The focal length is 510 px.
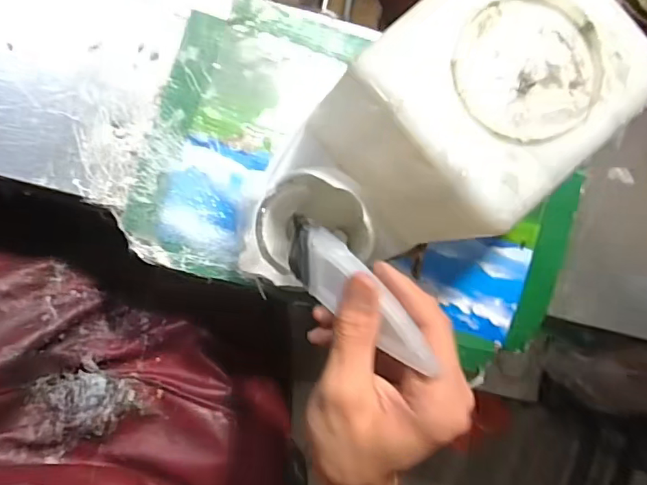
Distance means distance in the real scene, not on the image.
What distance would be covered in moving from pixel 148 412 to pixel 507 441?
968 millimetres

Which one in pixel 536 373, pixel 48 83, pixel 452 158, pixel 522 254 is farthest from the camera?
pixel 536 373

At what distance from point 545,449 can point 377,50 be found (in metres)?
1.190

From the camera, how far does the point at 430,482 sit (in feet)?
3.770

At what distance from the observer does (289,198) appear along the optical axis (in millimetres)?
391

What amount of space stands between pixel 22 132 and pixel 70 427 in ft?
0.873

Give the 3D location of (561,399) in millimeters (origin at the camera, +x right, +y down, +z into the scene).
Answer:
(507, 344, 1223)

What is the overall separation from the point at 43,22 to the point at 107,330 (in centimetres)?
29.7

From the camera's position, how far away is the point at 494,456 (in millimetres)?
1201

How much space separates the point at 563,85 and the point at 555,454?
1.143 meters

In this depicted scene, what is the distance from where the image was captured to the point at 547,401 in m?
1.236

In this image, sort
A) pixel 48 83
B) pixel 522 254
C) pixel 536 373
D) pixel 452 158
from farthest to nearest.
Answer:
pixel 536 373 → pixel 522 254 → pixel 48 83 → pixel 452 158

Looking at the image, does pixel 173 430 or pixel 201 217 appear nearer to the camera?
pixel 201 217

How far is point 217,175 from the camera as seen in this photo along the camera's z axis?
41.1cm

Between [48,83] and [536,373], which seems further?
[536,373]

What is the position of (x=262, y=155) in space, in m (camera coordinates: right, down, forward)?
(-0.053, -0.074, 0.422)

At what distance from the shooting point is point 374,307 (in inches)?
11.20

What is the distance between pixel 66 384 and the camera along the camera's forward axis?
476 millimetres

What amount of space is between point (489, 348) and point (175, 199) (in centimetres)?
29.7

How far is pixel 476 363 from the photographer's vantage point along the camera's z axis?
467 millimetres

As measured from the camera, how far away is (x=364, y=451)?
28.1 centimetres

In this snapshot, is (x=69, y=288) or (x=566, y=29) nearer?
(x=566, y=29)

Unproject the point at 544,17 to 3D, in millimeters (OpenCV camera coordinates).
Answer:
(119, -125, 302)
